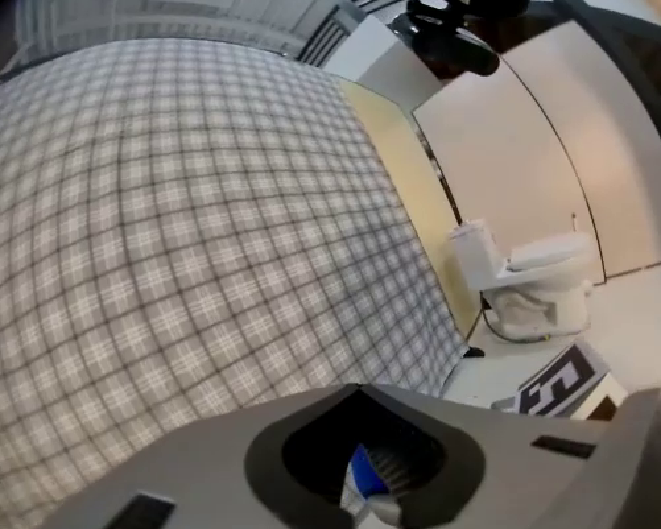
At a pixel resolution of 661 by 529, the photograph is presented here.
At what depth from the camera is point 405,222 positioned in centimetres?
81.0

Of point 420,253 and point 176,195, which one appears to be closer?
point 176,195

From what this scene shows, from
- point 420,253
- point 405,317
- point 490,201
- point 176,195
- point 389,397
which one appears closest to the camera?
point 389,397

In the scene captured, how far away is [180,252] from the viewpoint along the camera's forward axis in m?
0.33

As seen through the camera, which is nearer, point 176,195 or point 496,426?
point 496,426

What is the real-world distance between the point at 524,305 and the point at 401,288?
2.243 feet

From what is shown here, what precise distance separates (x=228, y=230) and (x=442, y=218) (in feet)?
3.66

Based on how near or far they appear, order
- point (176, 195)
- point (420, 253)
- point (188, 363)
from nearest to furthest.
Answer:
point (188, 363)
point (176, 195)
point (420, 253)

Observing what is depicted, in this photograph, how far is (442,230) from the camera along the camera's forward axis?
1.02m

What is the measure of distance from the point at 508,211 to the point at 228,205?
5.002ft

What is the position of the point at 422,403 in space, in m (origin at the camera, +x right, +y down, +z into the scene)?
(0.042, 0.062, 0.071)

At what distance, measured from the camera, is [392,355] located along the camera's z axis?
1.787 ft

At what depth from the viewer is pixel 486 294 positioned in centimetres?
82.3

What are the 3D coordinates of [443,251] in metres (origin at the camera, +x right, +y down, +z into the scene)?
(0.596, -0.082, 0.959)

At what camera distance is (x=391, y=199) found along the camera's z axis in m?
0.80

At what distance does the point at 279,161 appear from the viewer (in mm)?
534

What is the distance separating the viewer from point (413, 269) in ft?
2.43

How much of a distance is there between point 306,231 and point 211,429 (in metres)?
0.48

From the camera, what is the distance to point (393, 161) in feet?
3.06

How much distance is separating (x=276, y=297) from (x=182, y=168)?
363 millimetres

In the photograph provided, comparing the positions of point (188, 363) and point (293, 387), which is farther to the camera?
point (293, 387)

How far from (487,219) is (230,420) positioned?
1574mm

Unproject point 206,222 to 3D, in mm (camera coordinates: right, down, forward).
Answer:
(-255, -92, 378)
